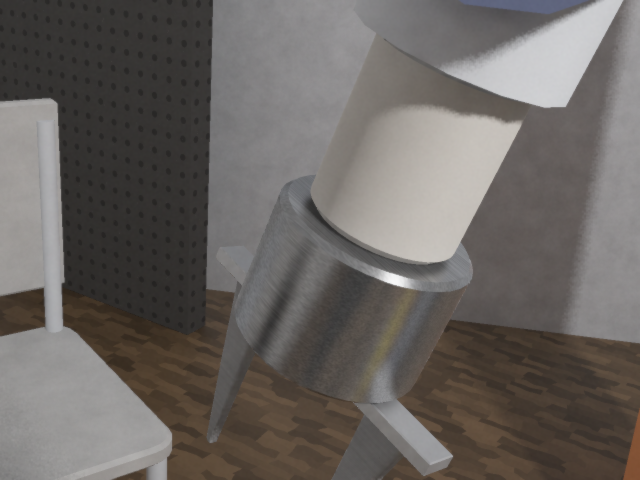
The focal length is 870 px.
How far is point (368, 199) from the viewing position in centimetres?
27.2

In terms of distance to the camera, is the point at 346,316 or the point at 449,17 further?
the point at 346,316

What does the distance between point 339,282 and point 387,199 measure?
0.099ft

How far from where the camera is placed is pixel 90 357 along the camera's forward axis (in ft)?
4.550

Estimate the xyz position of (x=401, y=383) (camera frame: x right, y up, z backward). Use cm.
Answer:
(2.8, -5.0, -30.0)

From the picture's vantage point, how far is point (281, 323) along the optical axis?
0.288m

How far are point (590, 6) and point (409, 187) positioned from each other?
0.239 feet

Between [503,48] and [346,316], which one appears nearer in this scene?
[503,48]

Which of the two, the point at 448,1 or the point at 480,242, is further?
the point at 480,242

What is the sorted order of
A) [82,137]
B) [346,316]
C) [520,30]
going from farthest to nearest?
[82,137] → [346,316] → [520,30]

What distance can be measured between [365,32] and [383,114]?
222.2 cm

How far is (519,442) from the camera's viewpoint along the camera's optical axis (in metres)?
2.069

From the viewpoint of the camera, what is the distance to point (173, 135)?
228.2cm

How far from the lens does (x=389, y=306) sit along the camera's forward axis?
0.276 meters

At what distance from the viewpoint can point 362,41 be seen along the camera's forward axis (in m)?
2.426

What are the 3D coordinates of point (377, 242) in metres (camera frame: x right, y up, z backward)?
(0.018, -0.001, -0.276)

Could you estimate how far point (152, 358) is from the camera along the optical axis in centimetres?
232.5

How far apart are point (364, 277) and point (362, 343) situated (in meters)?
0.024

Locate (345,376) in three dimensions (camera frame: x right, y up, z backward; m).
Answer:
(0.008, -0.045, -0.288)

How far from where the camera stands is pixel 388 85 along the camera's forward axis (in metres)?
0.262

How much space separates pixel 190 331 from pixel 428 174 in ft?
7.391

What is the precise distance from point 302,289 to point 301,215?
2.4 centimetres

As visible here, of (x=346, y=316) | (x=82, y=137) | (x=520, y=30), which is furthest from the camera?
(x=82, y=137)
